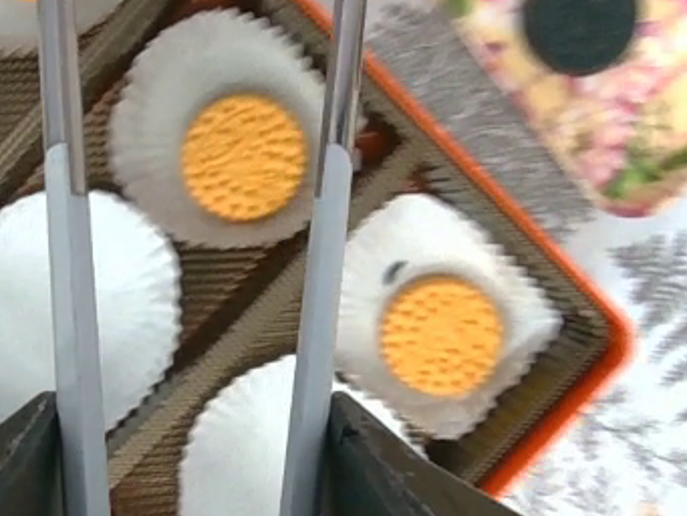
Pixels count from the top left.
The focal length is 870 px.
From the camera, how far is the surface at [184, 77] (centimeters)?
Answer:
That's 33.3 centimeters.
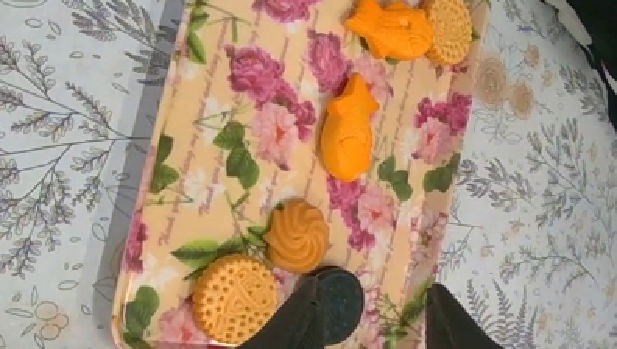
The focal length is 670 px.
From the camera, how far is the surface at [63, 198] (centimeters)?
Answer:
That's 31.9 centimeters.
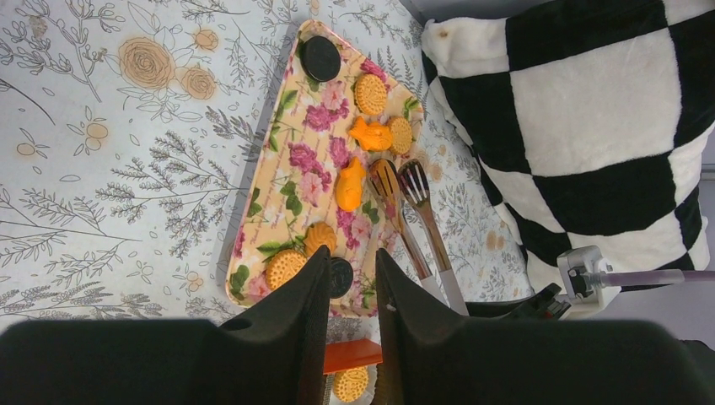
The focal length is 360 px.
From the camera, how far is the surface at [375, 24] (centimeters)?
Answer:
That's 45.0 centimeters.
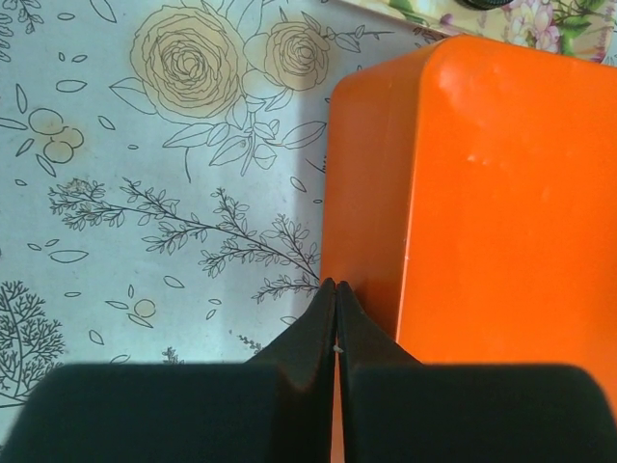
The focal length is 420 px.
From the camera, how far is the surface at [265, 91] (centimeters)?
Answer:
That's 16.4 centimeters.
